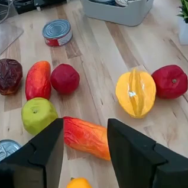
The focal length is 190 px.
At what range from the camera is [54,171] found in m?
0.074

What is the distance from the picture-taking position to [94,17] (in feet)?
1.947

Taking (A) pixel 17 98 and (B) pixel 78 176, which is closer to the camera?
(B) pixel 78 176

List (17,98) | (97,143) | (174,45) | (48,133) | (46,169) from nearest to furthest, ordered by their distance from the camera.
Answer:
(46,169), (48,133), (97,143), (17,98), (174,45)

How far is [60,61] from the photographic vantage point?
506 millimetres

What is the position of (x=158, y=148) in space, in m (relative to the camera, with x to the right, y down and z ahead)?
(0.023, 0.020, 0.073)

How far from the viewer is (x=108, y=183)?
333 millimetres

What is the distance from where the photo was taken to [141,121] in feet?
1.286

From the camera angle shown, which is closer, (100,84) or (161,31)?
(100,84)

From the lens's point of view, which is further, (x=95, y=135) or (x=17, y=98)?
(x=17, y=98)

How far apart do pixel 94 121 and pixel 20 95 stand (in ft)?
0.639

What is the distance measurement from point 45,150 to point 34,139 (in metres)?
0.010

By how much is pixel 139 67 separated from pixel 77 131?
0.229m

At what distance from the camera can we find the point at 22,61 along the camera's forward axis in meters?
0.523

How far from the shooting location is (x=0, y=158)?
33.6 cm

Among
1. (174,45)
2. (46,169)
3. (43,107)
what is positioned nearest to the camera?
(46,169)

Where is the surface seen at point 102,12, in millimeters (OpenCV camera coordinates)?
(23, -233, 553)

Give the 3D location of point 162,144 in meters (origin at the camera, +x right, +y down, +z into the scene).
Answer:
(0.121, 0.090, 0.365)

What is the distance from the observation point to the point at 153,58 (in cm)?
48.1

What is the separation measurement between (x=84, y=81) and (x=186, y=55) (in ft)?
0.800

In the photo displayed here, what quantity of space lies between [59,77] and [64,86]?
0.076 feet

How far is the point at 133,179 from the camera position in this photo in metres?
0.075

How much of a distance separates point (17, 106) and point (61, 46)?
211mm
